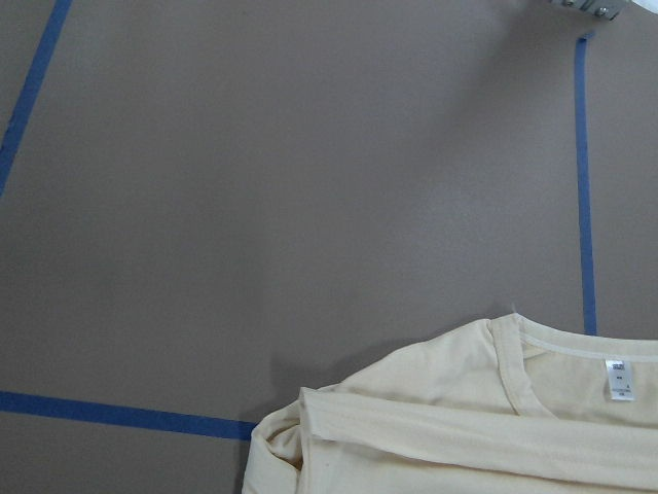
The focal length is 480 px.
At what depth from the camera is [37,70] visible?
0.306 m

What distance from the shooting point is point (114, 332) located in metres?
0.273

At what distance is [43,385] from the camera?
0.258m

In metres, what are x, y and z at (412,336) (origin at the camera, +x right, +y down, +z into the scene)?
(0.054, 0.055, 0.308)

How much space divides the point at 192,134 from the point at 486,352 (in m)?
0.241

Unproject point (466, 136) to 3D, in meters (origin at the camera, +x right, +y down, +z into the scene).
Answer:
(0.103, -0.085, 0.359)

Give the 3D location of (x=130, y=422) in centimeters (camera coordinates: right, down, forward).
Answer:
(-10.9, 9.5, 26.2)

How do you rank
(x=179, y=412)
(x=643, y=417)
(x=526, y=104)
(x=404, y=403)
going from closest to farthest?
(x=179, y=412) → (x=404, y=403) → (x=643, y=417) → (x=526, y=104)

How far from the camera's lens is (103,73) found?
315 mm

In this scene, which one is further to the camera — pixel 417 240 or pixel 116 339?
pixel 417 240

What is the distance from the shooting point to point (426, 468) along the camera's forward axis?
28.6 cm

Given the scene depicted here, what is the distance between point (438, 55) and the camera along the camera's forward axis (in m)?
0.375

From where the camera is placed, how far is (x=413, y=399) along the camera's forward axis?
296 millimetres

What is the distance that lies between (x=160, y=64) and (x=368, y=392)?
0.840ft

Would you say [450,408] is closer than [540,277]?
Yes

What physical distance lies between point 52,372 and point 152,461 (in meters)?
0.073

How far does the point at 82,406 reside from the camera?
0.259 metres

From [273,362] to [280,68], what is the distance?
0.206 meters

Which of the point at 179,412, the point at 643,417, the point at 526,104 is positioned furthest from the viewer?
the point at 526,104

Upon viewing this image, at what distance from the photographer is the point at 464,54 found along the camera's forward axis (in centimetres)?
38.1

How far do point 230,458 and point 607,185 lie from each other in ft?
1.104

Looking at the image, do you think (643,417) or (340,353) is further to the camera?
(643,417)

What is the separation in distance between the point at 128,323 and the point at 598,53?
1.411ft
